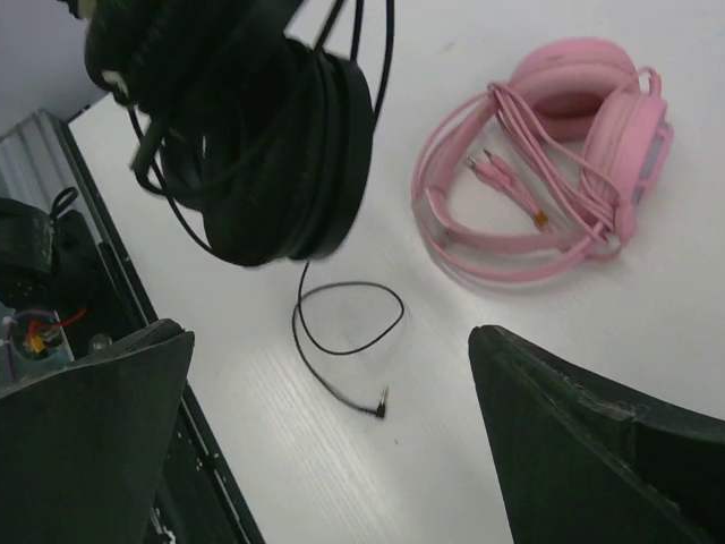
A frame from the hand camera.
**If the arm must grab whichever item is horizontally nearer the left edge of the image, which does it take, the small black headphones at (254, 101) or the pink headphones at (571, 96)?**
the small black headphones

**To list the small black headphones at (254, 101) after the pink headphones at (571, 96) when naming things across the image from one edge to the other, which edge, left or right, do you begin at?**
right

**Adding atmospheric haze in post, where far objects fade toward gray, which of the pink headphones at (571, 96) or the small black headphones at (254, 101) would fade more toward gray?**
the pink headphones

**With +z pointing forward from the camera, does the pink headphones at (571, 96) have the greater z coordinate compared with the small black headphones at (254, 101)?**
yes

